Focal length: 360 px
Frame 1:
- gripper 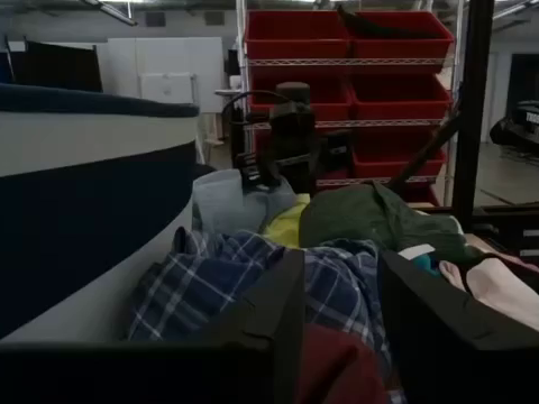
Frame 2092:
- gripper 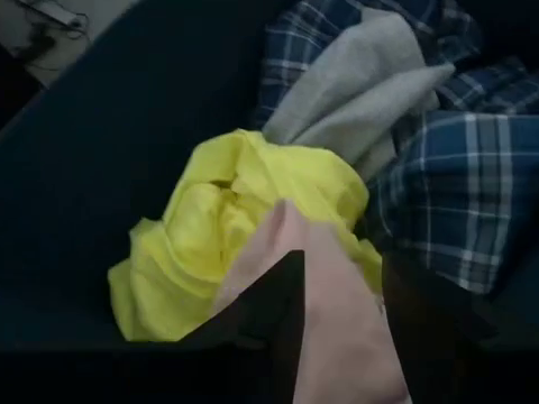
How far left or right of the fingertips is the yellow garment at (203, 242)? left 8.4 cm
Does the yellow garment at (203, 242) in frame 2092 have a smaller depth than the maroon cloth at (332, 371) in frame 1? no
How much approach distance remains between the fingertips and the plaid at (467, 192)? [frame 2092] 11.5 cm
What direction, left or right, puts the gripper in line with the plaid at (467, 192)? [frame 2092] right
